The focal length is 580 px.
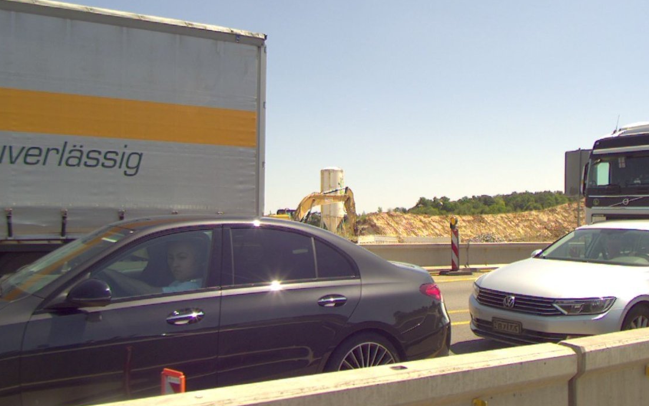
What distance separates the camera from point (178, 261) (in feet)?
12.9

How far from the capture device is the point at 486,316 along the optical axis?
19.7 ft

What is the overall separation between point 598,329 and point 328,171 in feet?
189

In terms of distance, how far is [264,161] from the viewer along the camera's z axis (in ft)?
28.2

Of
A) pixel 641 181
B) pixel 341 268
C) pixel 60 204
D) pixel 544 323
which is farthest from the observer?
pixel 641 181

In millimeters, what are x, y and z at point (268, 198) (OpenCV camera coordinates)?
(-851, -60, 8702)

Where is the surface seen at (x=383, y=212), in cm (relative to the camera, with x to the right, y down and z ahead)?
(746, 114, 7447)

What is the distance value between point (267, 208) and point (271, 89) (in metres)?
1.70

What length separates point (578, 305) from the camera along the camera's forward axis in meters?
5.61

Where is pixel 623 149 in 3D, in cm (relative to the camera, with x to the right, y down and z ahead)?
(716, -124, 1405)

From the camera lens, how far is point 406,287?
4262 millimetres

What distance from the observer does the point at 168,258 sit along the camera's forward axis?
389cm

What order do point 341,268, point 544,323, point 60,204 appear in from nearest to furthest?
point 341,268 < point 544,323 < point 60,204

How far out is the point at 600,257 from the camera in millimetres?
7256

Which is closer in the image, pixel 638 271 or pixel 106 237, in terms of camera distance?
pixel 106 237

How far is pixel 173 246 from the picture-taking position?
12.9 feet

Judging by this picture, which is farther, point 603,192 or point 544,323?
point 603,192

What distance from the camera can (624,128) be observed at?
15.1m

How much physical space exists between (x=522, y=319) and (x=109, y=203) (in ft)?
17.2

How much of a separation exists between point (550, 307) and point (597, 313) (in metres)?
0.41

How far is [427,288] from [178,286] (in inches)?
76.4

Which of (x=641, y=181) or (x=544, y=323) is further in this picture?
(x=641, y=181)

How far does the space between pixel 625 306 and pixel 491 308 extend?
1.24m
